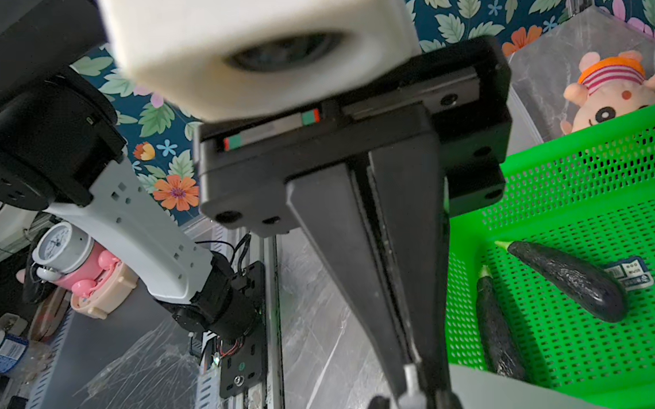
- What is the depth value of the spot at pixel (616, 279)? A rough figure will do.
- 0.35 meters
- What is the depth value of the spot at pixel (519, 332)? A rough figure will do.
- 0.41 meters
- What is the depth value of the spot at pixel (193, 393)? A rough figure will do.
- 0.63 meters
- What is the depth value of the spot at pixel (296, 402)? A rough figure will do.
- 0.52 meters
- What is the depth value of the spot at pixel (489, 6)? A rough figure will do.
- 0.70 meters
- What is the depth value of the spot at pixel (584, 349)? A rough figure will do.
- 0.36 meters
